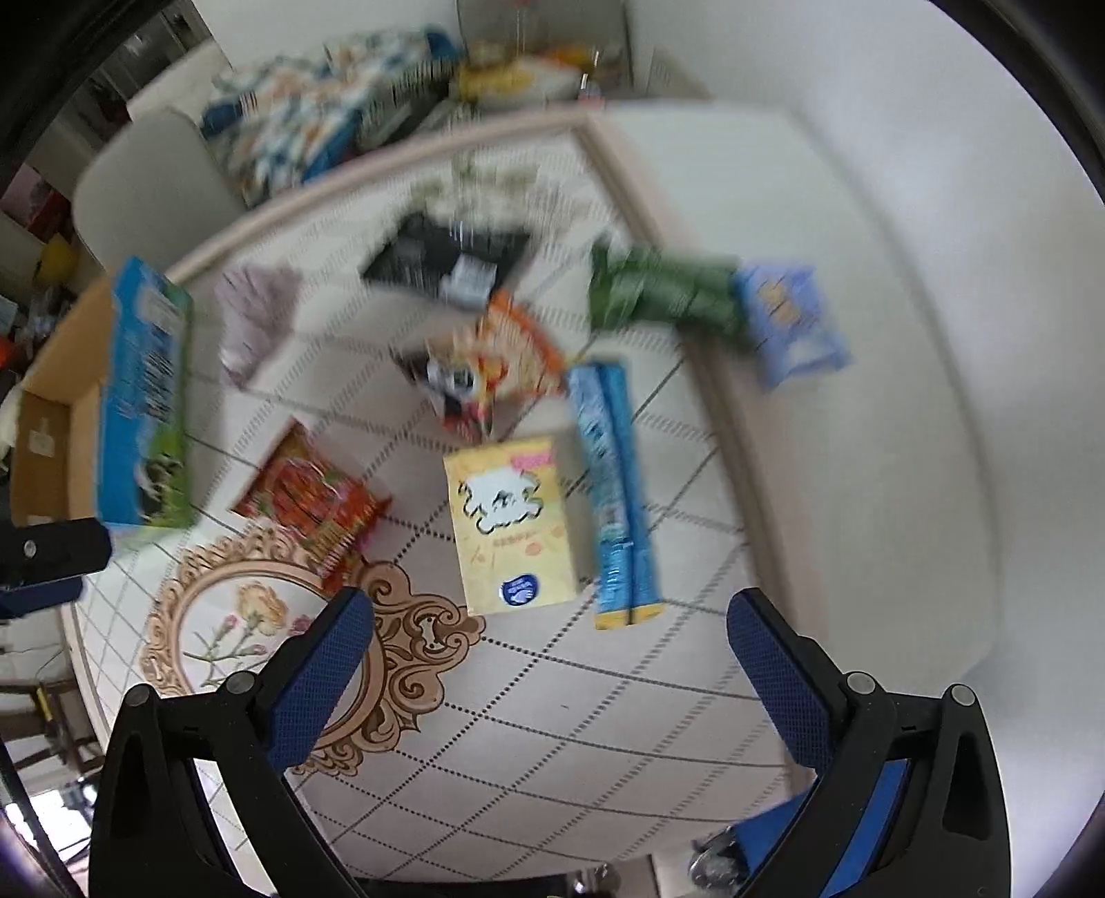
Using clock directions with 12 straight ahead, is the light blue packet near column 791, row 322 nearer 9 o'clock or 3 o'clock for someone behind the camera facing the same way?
3 o'clock
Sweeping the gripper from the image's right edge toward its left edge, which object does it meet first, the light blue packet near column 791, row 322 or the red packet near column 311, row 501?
the light blue packet
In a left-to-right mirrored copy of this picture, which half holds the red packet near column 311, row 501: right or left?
right
